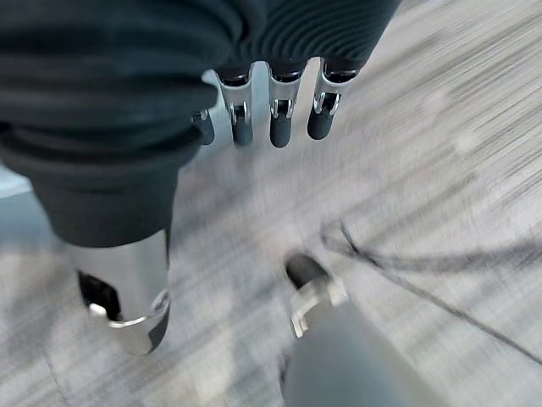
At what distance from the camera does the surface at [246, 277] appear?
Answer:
Roughly 51.5 centimetres.
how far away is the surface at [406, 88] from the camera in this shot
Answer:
Roughly 58.9 centimetres from the viewpoint.
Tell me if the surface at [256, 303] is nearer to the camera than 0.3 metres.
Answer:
No
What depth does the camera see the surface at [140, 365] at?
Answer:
That's 49.5 centimetres.
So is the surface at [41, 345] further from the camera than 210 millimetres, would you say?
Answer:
Yes
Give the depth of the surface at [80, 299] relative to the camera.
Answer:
51.2 centimetres.
